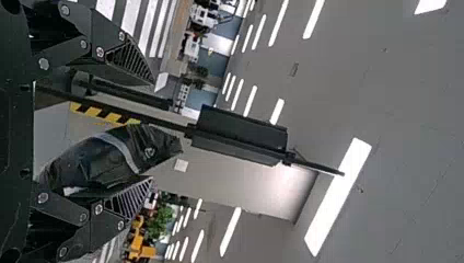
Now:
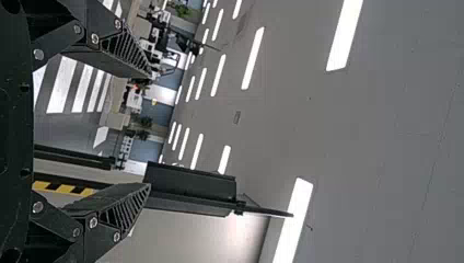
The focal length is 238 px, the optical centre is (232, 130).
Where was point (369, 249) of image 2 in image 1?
[427, 220]
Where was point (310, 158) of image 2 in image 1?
[373, 117]
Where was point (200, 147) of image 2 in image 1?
[253, 99]
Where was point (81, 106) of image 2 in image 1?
[144, 51]
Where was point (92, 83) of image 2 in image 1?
[153, 30]
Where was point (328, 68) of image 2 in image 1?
[418, 10]
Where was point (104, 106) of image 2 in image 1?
[164, 53]
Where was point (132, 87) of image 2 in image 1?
[190, 34]
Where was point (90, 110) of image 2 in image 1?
[152, 55]
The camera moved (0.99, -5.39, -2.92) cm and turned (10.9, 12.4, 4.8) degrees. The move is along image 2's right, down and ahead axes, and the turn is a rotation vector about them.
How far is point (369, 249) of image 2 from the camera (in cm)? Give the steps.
Same point in image 1: (427, 220)
Lens distortion: small
With the camera's turn undone = (427, 220) rotated by (-10.9, -12.4, -4.8) degrees = (372, 244)
Parallax in y = 244 - 249 = -5 px, too small to triangulate
Estimated depth: about 162.6 cm
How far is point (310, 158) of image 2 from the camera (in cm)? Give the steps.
Same point in image 1: (373, 117)
Lens distortion: small
With the camera's turn undone = (373, 117) rotated by (-10.9, -12.4, -4.8) degrees = (311, 153)
Parallax in y = 153 - 158 = -5 px, too small to triangulate
Estimated depth: about 241.1 cm
